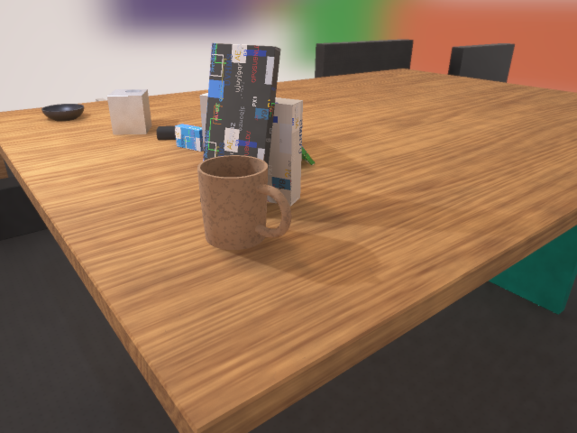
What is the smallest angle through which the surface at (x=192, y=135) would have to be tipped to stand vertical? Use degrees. 0°.
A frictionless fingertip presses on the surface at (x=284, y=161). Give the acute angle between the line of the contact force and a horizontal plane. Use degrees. 0°.
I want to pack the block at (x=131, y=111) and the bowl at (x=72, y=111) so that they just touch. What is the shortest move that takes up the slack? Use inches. 4.4 inches.
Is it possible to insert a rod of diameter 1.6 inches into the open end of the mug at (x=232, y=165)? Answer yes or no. Yes.
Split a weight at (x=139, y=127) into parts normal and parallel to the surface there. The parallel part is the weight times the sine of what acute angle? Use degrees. 90°.
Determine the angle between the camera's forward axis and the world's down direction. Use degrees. 64°.
